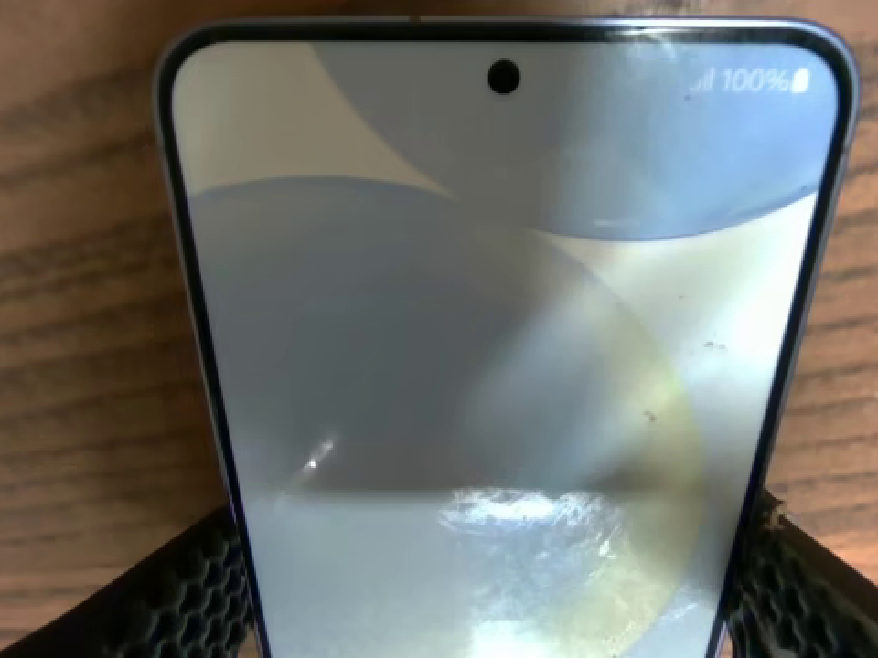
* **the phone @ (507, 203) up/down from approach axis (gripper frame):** Up 5.6 cm.
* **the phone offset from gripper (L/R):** Right 0.6 cm.
